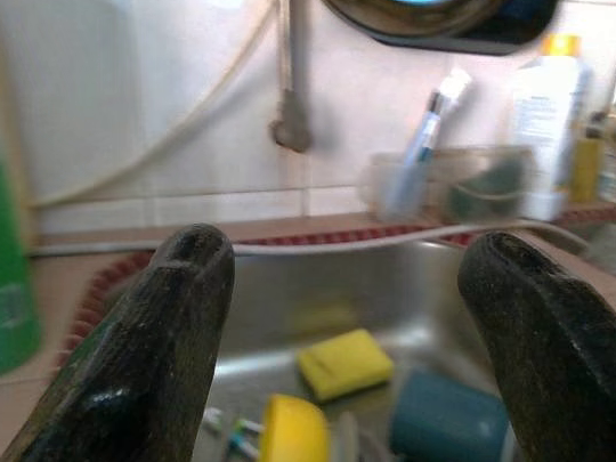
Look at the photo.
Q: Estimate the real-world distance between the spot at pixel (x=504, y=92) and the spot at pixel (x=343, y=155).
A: about 9.3 inches
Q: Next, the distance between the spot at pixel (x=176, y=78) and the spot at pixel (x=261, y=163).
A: about 5.2 inches
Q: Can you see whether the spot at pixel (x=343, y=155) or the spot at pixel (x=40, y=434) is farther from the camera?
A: the spot at pixel (x=343, y=155)
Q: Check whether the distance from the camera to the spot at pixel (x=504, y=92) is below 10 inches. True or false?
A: false
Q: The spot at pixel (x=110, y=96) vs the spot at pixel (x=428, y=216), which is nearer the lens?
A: the spot at pixel (x=110, y=96)
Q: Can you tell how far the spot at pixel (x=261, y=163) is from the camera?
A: about 21.5 inches
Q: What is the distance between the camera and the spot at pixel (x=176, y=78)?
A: about 19.3 inches
